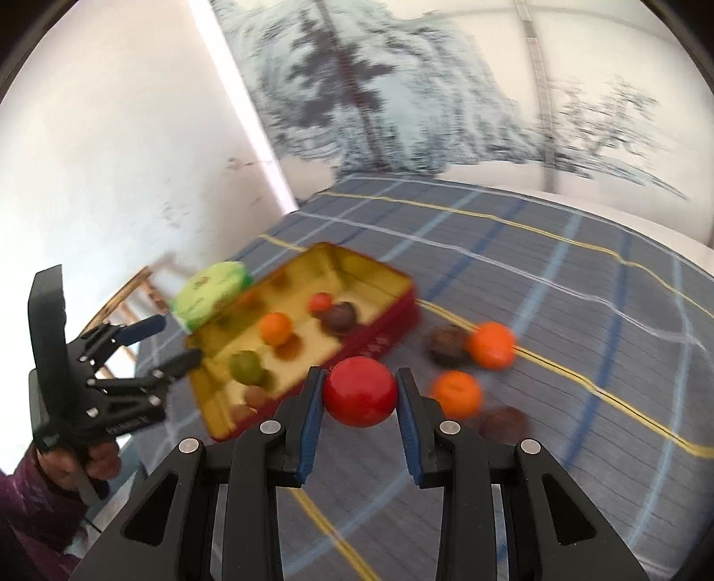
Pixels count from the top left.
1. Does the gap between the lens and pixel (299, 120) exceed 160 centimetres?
no
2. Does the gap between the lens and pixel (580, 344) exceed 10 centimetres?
yes
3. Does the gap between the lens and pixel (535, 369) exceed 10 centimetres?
yes
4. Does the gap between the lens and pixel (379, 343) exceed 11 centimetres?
yes
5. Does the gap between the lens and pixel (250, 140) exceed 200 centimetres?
no
